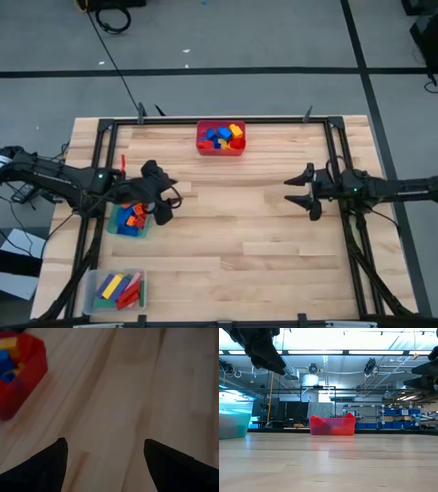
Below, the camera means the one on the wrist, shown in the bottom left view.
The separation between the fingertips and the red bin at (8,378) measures 29.0 centimeters.
